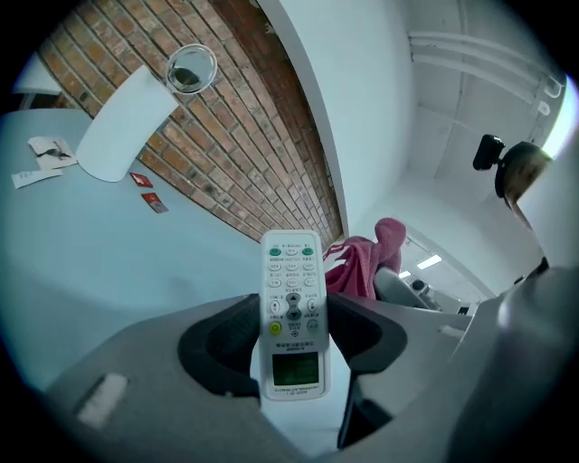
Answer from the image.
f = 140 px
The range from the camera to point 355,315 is 6 centimeters.
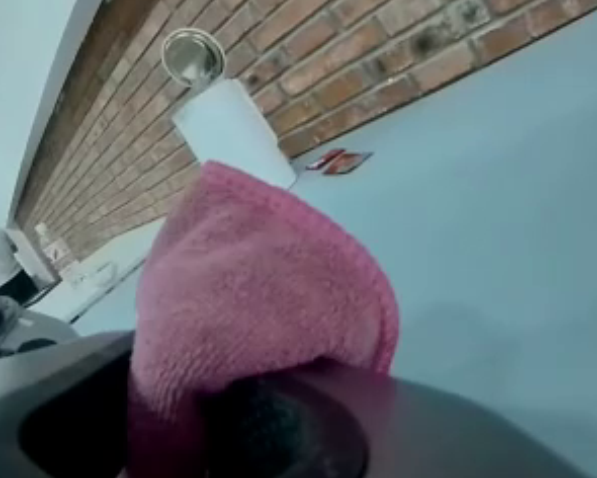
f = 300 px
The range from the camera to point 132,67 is 73 centimeters.
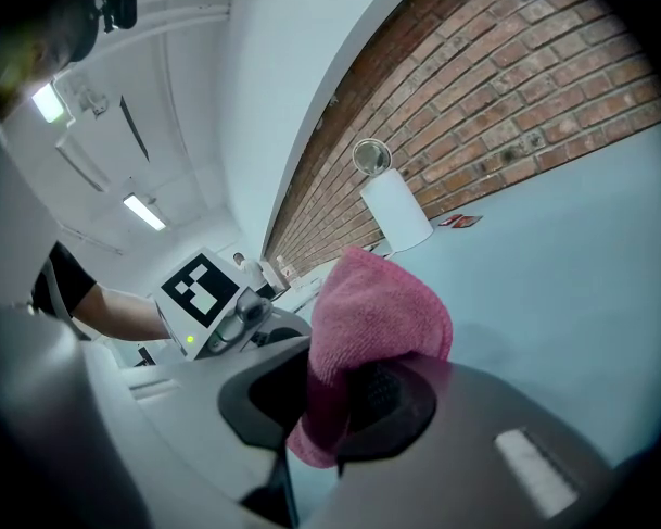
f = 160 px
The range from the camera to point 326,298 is 11 centimeters.
